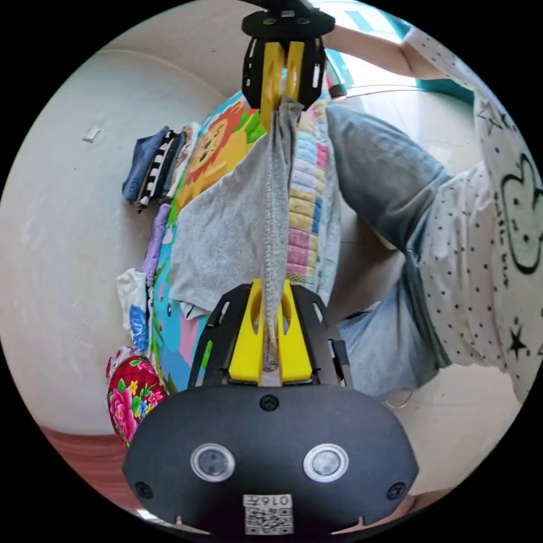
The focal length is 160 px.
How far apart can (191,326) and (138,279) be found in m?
0.538

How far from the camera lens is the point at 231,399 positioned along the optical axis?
4.5cm

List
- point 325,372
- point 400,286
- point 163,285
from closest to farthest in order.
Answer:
point 325,372 → point 400,286 → point 163,285

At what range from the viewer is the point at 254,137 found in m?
0.330

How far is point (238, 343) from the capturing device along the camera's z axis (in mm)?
73

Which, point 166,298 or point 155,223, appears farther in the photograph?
point 155,223

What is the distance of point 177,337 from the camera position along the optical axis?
476mm

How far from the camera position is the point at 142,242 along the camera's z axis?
900mm

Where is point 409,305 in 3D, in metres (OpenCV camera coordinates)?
(0.295, 0.062, 0.272)

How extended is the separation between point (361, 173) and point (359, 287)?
0.574m

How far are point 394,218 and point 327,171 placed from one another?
0.222 meters

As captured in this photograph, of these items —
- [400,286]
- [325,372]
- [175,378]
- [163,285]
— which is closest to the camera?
[325,372]

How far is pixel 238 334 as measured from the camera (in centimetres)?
7.7

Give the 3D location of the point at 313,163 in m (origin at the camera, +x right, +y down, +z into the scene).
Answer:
(0.088, -0.260, 0.305)

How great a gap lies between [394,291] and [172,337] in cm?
73.9

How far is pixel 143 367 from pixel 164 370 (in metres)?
0.272

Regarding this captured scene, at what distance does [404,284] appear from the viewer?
0.983 feet

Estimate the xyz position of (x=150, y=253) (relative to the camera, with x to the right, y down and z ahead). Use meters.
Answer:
(-0.685, -0.128, 0.718)

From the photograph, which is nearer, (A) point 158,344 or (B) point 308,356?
(B) point 308,356

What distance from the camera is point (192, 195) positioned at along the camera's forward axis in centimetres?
51.3

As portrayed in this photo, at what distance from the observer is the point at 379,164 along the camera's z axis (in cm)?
30.2

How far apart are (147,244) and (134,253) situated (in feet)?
0.386

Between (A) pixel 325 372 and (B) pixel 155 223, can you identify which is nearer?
(A) pixel 325 372
